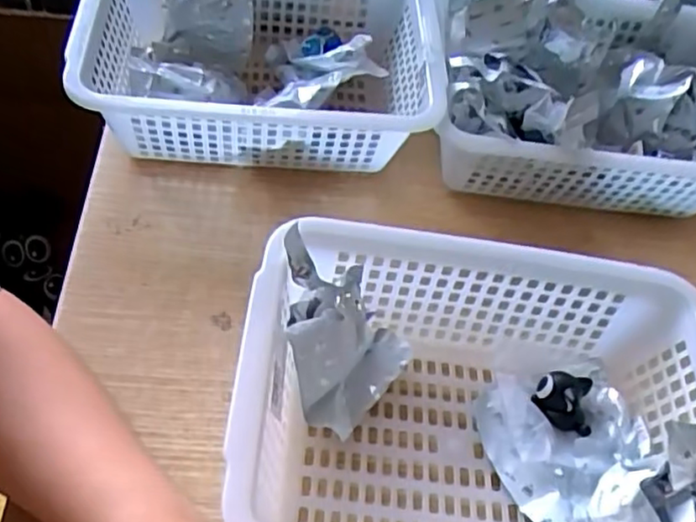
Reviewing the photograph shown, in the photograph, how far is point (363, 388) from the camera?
41.6 cm

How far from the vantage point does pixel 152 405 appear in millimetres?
397

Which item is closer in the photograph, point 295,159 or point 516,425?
point 516,425

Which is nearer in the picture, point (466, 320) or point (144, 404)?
point (144, 404)

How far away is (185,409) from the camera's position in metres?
0.40

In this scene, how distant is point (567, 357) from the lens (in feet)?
1.48

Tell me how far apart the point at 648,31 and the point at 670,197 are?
0.547 feet

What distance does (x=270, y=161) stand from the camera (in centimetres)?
51.5

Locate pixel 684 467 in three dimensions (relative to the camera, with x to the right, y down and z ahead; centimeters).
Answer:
(16.7, 10.3, 34.1)

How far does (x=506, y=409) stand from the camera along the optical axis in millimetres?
419

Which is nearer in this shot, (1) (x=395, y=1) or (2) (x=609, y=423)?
(2) (x=609, y=423)

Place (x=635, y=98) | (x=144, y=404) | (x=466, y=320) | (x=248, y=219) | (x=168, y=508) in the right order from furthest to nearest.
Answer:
1. (x=635, y=98)
2. (x=248, y=219)
3. (x=466, y=320)
4. (x=144, y=404)
5. (x=168, y=508)

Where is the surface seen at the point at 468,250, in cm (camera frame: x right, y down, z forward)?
(7.1, -0.6, 39.7)

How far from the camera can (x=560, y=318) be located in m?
0.43

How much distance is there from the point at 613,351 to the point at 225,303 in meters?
0.26

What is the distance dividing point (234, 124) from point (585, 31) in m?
0.28

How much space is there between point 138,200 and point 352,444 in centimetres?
24.8

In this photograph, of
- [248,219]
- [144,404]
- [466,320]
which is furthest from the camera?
[248,219]

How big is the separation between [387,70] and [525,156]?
0.17m

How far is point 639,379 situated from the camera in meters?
0.43

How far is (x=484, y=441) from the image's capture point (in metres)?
0.41

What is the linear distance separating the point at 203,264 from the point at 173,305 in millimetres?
41

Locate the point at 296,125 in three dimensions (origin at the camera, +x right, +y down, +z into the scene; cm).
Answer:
(-3.6, -9.3, 45.0)
